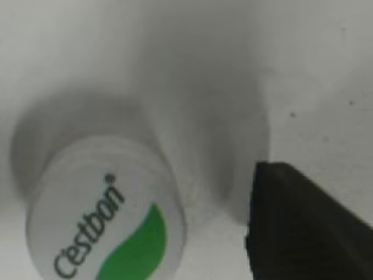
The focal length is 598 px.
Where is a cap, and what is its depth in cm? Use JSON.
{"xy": [105, 230], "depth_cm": 10.7}
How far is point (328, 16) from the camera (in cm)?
11.1
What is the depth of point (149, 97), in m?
0.118
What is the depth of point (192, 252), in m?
0.126
